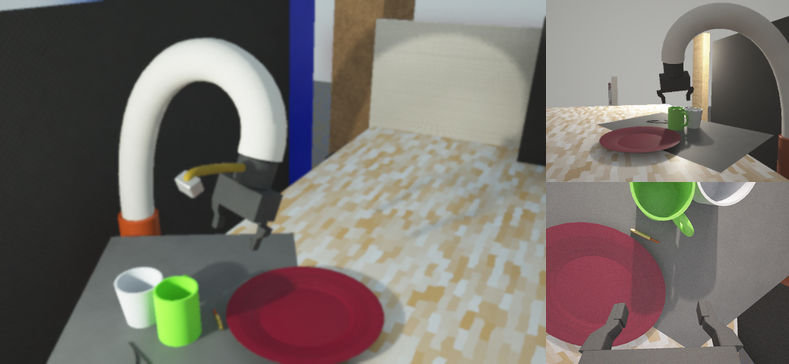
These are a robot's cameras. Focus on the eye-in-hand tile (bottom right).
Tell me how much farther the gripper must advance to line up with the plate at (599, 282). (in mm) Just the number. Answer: 98
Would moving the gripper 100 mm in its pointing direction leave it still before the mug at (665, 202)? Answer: Yes.
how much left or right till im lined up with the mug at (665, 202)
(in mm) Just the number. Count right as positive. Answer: +5
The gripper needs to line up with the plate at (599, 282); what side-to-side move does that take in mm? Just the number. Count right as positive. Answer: -123
